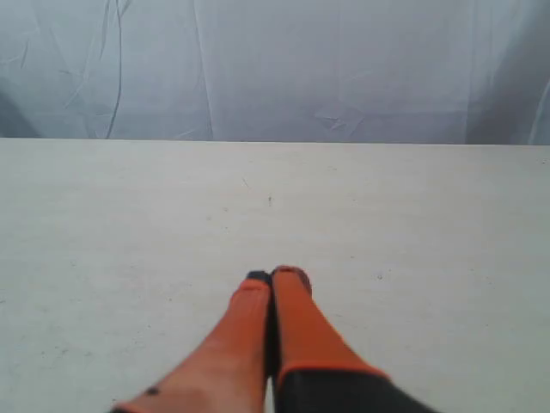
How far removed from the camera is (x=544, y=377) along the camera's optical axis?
1.019ft

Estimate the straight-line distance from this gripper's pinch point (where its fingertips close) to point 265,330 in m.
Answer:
0.031

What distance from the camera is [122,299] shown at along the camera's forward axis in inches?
15.81

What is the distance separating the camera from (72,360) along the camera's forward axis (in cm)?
34.4

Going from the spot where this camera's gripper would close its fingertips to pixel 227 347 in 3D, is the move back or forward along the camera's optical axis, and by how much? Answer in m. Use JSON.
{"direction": "back", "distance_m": 0.043}

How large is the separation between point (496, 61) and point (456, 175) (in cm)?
24.7

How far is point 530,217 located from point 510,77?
1.048 ft

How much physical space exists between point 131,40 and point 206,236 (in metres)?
0.496

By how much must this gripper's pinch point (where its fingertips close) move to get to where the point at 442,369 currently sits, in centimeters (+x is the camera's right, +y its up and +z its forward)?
(12.6, -10.3, 20.0)

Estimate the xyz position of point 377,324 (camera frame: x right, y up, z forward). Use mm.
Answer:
(88, -115, 360)

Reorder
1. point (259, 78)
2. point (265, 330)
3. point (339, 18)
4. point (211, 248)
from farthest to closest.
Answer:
1. point (259, 78)
2. point (339, 18)
3. point (211, 248)
4. point (265, 330)

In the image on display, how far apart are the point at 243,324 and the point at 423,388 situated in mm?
275

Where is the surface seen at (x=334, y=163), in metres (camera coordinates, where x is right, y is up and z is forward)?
(0.091, 0.037, 0.630)

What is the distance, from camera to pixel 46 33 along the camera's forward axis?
825 millimetres

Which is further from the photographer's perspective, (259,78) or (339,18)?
(259,78)

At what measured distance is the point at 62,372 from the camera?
0.334 metres

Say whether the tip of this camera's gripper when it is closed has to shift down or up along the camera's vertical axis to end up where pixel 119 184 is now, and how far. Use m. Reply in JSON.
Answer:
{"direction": "up", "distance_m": 0.038}

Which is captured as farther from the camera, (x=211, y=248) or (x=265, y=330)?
(x=211, y=248)

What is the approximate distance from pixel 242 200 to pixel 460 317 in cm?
28.7

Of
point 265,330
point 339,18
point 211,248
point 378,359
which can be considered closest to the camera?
point 265,330

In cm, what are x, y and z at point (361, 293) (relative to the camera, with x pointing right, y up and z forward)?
(8.1, -9.7, 39.2)

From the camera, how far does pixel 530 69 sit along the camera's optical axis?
0.692 meters

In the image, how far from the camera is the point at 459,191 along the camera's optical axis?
54.5 cm

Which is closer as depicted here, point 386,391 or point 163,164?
point 386,391

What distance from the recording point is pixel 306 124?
808mm

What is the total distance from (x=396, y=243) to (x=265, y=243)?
0.462 feet

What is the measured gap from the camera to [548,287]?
1.275 feet
